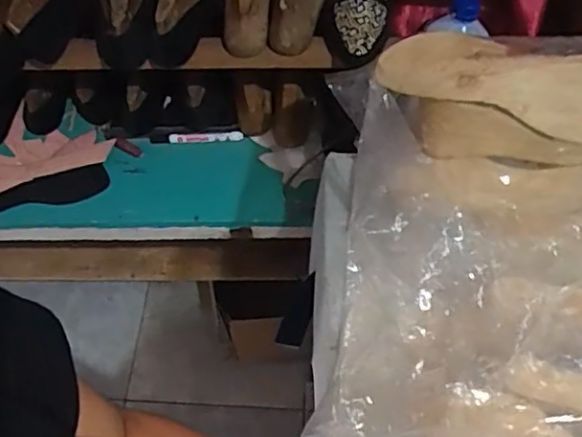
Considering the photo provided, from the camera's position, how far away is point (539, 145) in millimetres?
622

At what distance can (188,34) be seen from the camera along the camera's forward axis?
2.610 feet

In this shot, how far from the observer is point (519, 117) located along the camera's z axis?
0.579 m

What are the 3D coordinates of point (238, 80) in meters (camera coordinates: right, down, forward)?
(-0.082, -0.214, 0.951)

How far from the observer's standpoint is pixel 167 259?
133.8 centimetres

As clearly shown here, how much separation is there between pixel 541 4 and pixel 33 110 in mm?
825

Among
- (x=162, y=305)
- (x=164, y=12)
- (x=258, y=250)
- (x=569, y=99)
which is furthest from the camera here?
(x=162, y=305)

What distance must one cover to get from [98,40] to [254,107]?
0.259 metres

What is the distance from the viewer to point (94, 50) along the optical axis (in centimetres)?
80.9

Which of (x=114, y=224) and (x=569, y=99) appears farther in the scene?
(x=114, y=224)

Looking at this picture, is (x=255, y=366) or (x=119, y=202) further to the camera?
(x=255, y=366)

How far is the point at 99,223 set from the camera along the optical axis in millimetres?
908

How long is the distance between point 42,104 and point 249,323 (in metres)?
0.609

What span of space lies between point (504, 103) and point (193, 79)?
53.3 centimetres

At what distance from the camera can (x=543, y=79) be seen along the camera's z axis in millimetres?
556

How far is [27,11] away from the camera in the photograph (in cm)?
76.3

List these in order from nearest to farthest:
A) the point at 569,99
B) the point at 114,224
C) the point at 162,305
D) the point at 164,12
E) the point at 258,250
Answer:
the point at 569,99 < the point at 164,12 < the point at 114,224 < the point at 258,250 < the point at 162,305

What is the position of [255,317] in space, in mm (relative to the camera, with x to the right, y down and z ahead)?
(-77, 211, 1304)

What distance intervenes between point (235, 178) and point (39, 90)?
34.6cm

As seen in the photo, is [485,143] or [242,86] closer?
[485,143]

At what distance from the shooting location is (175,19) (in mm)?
778

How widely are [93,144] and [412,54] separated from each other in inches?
23.75

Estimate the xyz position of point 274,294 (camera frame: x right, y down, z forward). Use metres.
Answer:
(-0.036, 0.162, 1.303)
